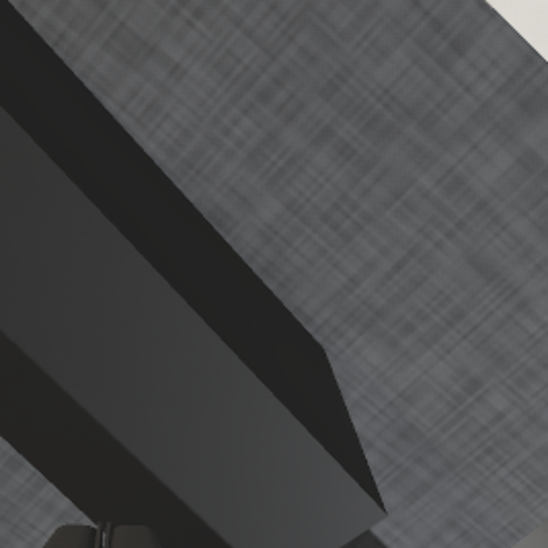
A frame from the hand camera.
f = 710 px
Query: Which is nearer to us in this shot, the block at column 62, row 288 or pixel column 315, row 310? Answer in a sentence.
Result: Comparing the block at column 62, row 288 with pixel column 315, row 310, the nearer to the camera is the block at column 62, row 288.
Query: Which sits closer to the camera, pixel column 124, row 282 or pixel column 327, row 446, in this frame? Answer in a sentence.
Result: For pixel column 124, row 282 versus pixel column 327, row 446, closer to the camera is pixel column 124, row 282.
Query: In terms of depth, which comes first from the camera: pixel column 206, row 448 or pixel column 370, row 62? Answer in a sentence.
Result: Measured from the camera, the closer of pixel column 206, row 448 and pixel column 370, row 62 is pixel column 206, row 448.
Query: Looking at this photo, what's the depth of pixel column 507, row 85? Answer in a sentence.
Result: The distance from the camera to pixel column 507, row 85 is 219 millimeters.
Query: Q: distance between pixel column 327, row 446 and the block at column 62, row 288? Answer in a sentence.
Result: Between pixel column 327, row 446 and the block at column 62, row 288, the distance is 68 millimeters.
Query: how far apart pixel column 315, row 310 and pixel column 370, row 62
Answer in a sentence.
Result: The Euclidean distance from pixel column 315, row 310 to pixel column 370, row 62 measures 79 millimeters.
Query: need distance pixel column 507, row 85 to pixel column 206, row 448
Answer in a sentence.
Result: Measured in 3D, the distance from pixel column 507, row 85 to pixel column 206, row 448 is 138 millimeters.
